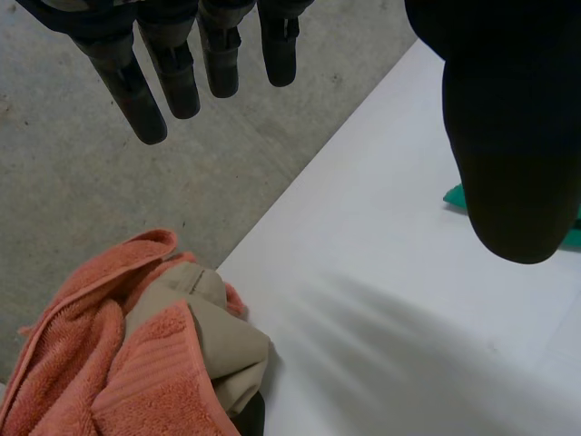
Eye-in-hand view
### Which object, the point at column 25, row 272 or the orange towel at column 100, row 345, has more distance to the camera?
The point at column 25, row 272.

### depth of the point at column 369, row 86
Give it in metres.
0.764 m.

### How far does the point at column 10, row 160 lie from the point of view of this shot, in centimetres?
52.7 cm.

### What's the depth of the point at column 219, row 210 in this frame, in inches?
26.0 in.

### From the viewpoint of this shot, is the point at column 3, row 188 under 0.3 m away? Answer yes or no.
No.

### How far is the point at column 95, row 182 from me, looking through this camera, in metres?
0.575 m.

